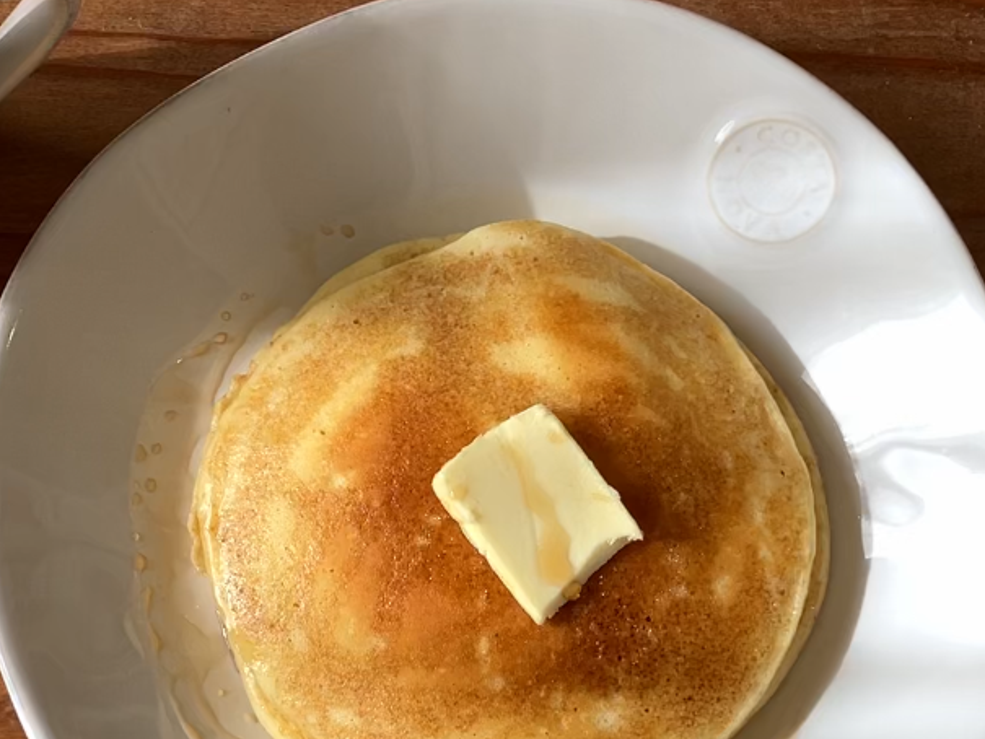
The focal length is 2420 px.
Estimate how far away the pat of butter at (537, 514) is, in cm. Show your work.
Edges: (463, 447), (579, 594)
Actual size: about 4.3 cm
Size in the image = sqrt((579 - 463)^2 + (594 - 447)^2) = 187 px
Depth = focal length * actual size / size in the image = 2420 * 4.3 / 187 = 55.6 cm
